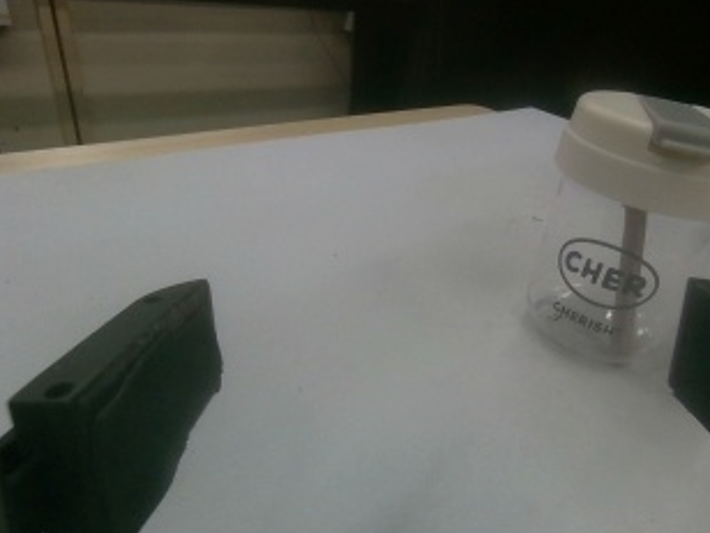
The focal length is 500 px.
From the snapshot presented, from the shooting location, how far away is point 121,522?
65 millimetres

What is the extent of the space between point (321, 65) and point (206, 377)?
188.4 cm

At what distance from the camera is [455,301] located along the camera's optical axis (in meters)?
0.275

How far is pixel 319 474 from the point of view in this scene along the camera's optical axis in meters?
0.178

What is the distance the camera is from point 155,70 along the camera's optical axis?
1459mm

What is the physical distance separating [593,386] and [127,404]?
0.215 metres

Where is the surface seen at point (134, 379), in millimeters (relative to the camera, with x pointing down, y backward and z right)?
(15, -69, -29)

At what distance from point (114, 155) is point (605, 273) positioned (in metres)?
0.366

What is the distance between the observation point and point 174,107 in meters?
1.550

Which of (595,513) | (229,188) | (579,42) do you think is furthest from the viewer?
(579,42)

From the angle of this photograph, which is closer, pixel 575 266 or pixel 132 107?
pixel 575 266

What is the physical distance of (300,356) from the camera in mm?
228

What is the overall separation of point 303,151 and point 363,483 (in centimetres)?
33.1

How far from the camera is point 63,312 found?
242 mm

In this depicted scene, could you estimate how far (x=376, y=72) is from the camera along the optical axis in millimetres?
1599

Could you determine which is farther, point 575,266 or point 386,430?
point 575,266

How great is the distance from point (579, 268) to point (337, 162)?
0.261 m

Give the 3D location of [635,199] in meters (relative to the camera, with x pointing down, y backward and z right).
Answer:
(-0.027, -0.193, 0.113)

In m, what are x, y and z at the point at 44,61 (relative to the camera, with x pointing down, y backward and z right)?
(-0.495, -1.263, -0.744)

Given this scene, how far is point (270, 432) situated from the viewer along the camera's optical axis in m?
0.192

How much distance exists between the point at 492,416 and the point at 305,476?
81mm

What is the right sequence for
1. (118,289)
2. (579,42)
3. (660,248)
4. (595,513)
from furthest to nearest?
(579,42) > (118,289) > (660,248) > (595,513)
